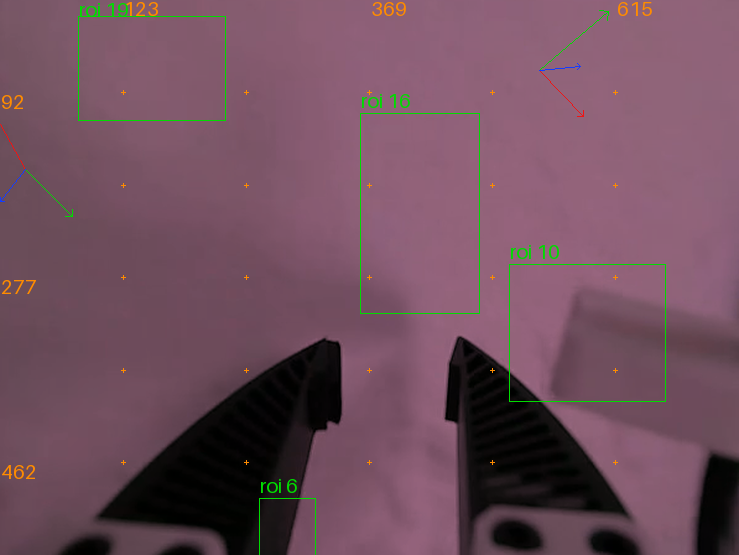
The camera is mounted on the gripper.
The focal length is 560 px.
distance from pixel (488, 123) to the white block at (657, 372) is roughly 77 millimeters
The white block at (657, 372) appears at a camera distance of 144 millimeters.
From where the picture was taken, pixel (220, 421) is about 101 millimeters away.
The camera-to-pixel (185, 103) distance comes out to 130 millimeters.
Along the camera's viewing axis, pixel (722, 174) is 141 millimeters out.
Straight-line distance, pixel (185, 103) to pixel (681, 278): 129 millimeters.
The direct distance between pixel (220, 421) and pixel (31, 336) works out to 64 millimeters.
